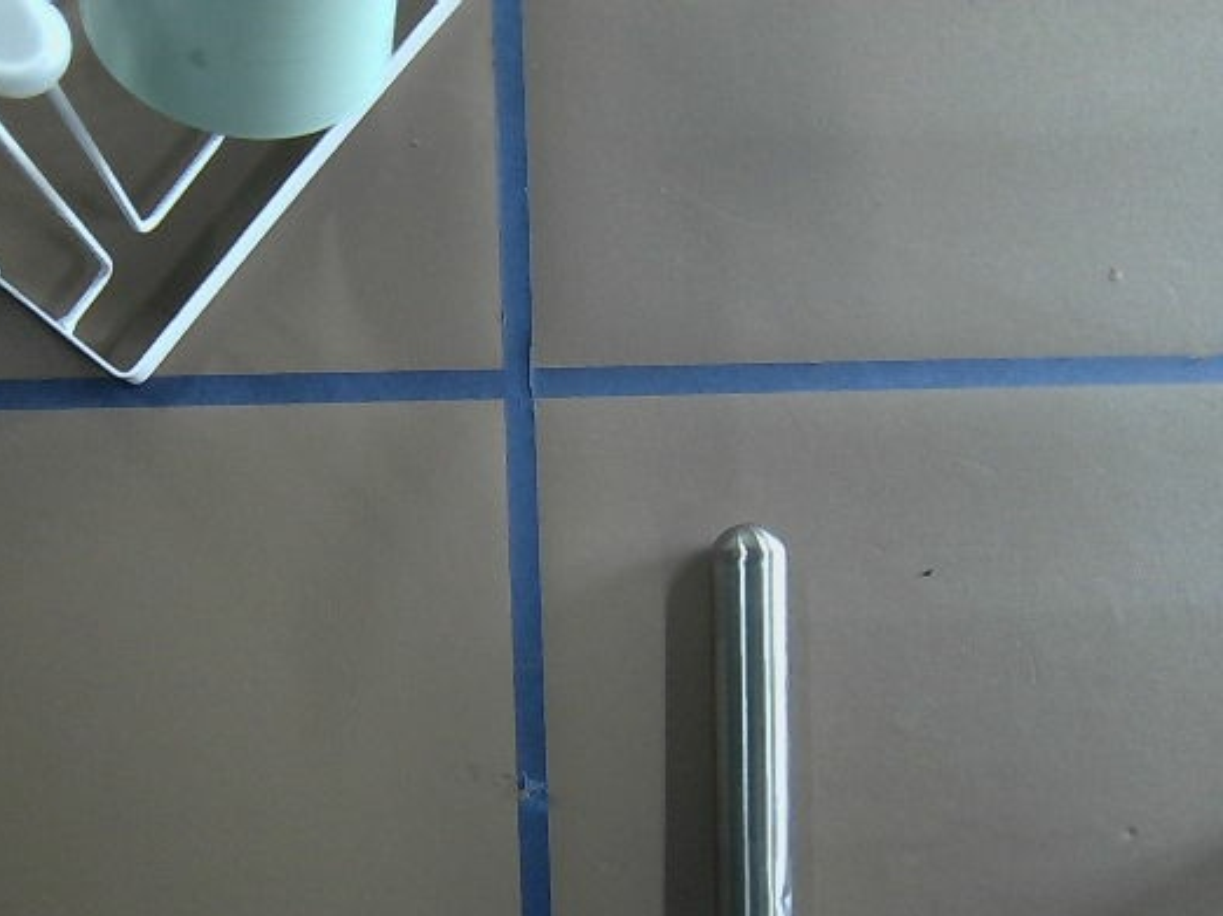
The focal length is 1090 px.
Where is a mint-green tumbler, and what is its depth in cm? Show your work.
Location: (235, 69)
Endpoints: (108, 69), (385, 69)
Span in pixels = 385 - 108 = 277 px
Actual span ~ 6.4 cm
Distance from the camera = focal length * actual span / span in pixels = 1090 * 6.4 / 277 = 25.2 cm
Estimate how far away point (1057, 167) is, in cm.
36.8
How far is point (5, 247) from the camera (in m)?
0.341
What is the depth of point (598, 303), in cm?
35.7
